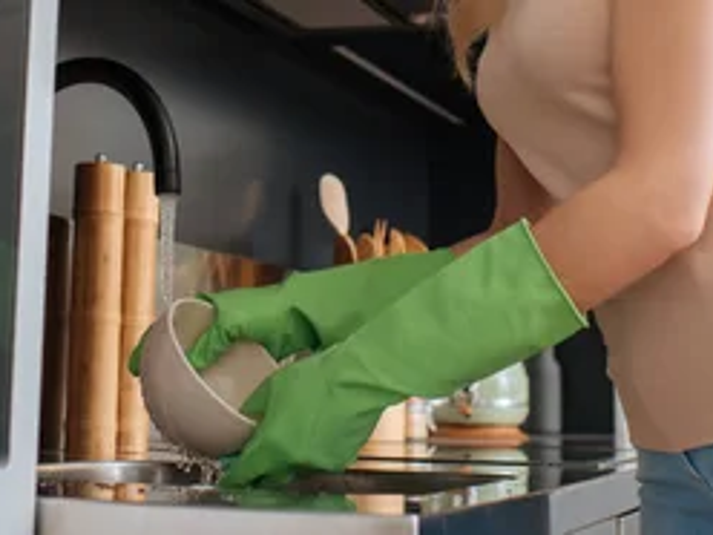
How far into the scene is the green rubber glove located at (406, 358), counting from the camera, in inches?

The green rubber glove located at (406, 358) sits about 59.8 in away.

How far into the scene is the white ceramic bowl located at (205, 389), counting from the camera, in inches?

The white ceramic bowl located at (205, 389) sits about 62.3 in away.

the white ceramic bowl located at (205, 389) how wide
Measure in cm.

It's about 12.3 cm across.

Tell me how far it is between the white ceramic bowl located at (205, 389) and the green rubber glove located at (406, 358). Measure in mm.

I get 166 mm.

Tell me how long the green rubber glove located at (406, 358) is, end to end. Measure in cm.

I'd put the green rubber glove located at (406, 358) at 29.4 cm.

